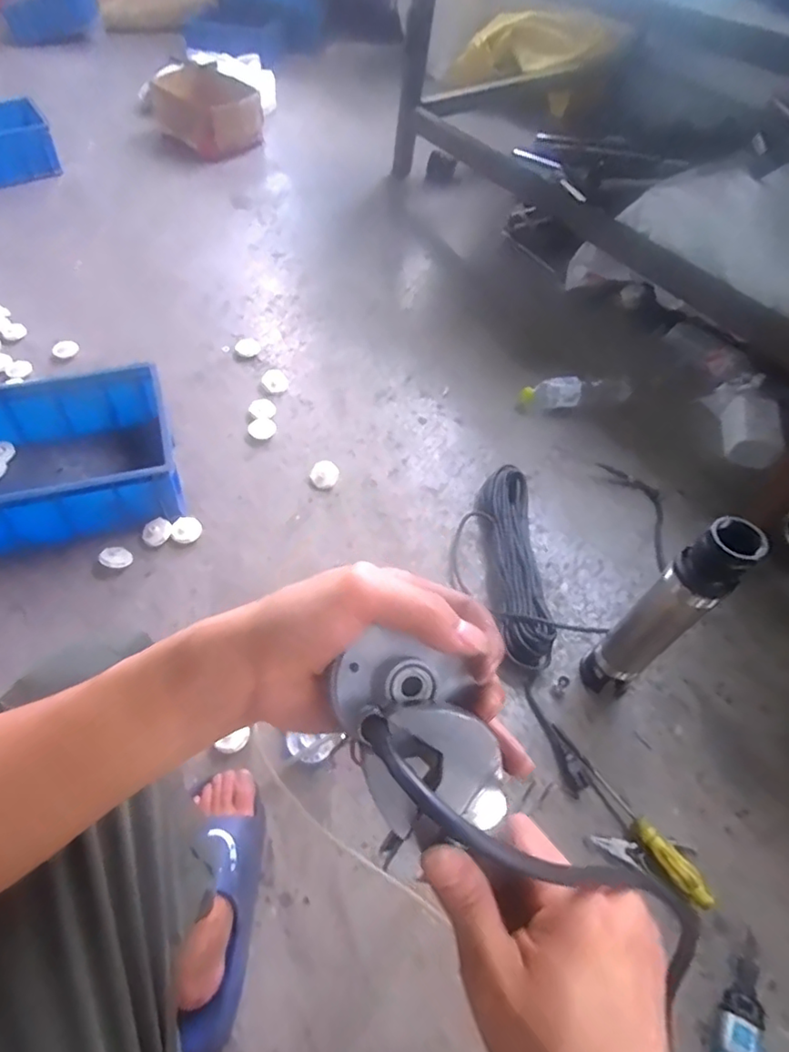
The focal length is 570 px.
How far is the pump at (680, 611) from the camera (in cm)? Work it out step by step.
Edges: (755, 524), (588, 691)
Actual size ≈ 31.9 cm
Size in the image = √((755 - 588)² + (691 - 524)²) = 236 px
Depth = focal length × actual size / size in the image = 570 × 31.9 / 236 = 77.0 cm
